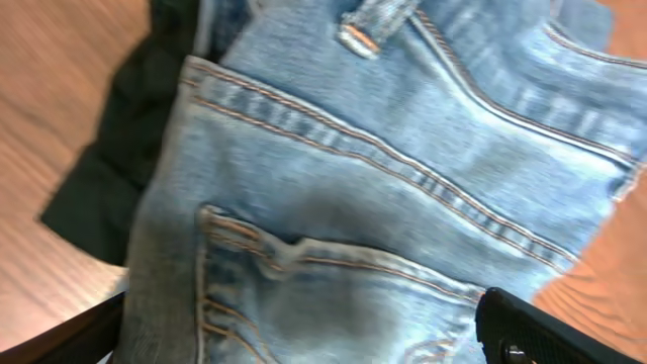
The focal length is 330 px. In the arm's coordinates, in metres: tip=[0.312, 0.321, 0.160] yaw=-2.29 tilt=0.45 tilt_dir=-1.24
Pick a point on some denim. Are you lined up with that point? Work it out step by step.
Denim: at (402, 157)
Going straight down, the gripper lands at: (274, 214)
Error right in the image: about 0.103 m
Error up in the image: about 0.043 m
Image right, in the arm's axes = (cos(yaw), sin(yaw)) = (cos(-2.29), sin(-2.29)) = (-0.659, -0.752)
Image up, in the arm's axes = (-sin(yaw), cos(yaw)) = (0.752, -0.659)
Move = error right * image right + error up * image up = 0.103 * (-0.659, -0.752) + 0.043 * (0.752, -0.659) = (-0.036, -0.106) m
Target = tip + move = (0.312, 0.321) + (-0.036, -0.106) = (0.276, 0.215) m
Length of the move = sqrt((-0.036)^2 + (-0.106)^2) = 0.112 m
Lined up (within 0.02 m)? 0.112 >= 0.02, so no
